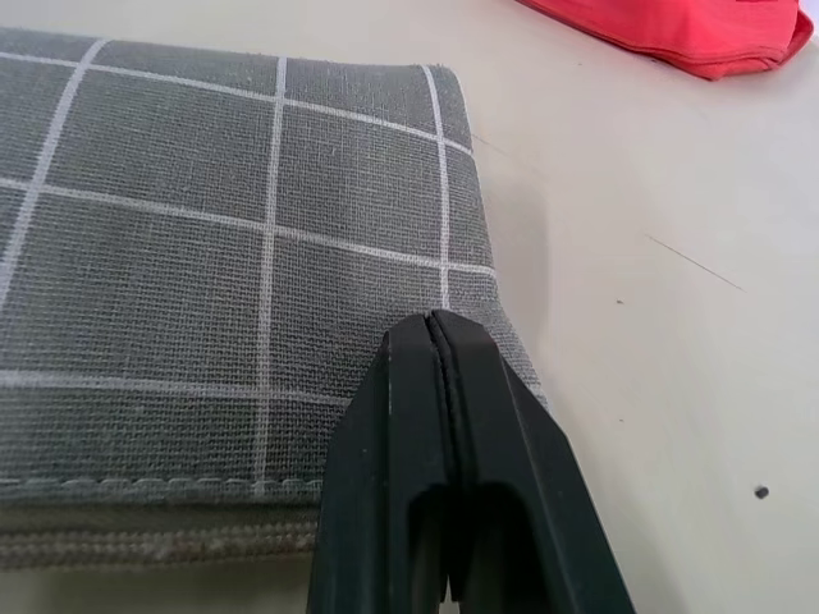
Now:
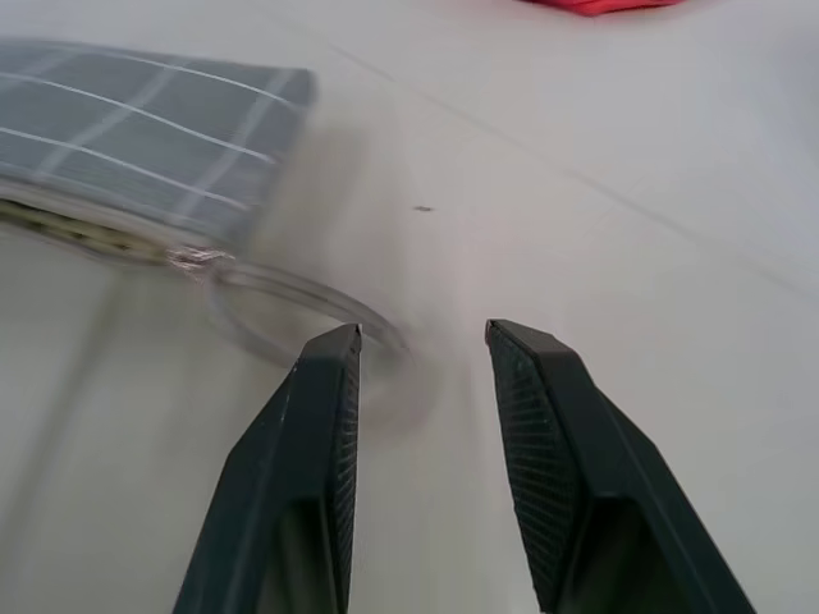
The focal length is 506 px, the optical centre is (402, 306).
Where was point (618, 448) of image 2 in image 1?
on the gripper
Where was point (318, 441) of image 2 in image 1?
on the gripper
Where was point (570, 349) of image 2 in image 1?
on the gripper
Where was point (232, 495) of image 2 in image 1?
on the gripper
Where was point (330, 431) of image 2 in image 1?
on the gripper
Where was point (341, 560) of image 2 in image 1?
on the gripper
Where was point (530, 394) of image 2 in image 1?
on the gripper
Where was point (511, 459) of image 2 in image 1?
on the gripper
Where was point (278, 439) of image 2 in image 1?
on the gripper
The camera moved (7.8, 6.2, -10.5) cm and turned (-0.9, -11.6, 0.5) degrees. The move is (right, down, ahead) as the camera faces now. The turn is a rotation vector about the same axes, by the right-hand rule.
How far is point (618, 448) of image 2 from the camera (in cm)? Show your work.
In image 1: it moves with the camera, so can't triangulate
Estimated depth ≈ 6.1 cm
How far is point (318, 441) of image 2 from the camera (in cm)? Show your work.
In image 1: it moves with the camera, so can't triangulate
Estimated depth ≈ 6.2 cm
